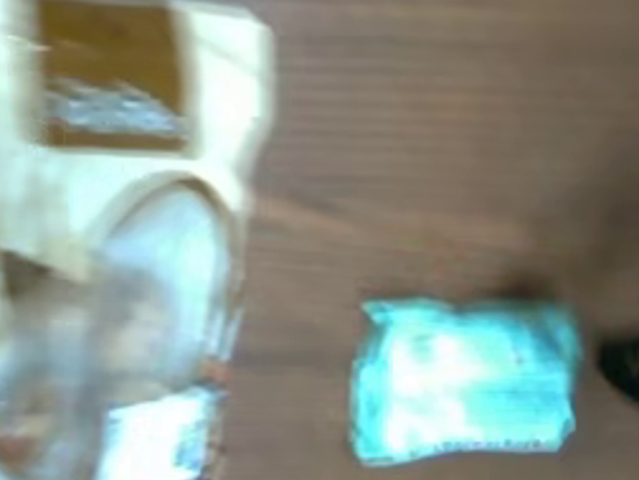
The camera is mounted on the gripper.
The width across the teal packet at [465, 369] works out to 7 centimetres.
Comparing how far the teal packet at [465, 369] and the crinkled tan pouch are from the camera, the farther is the teal packet.
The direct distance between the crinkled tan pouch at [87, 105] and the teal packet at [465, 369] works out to 24 centimetres.
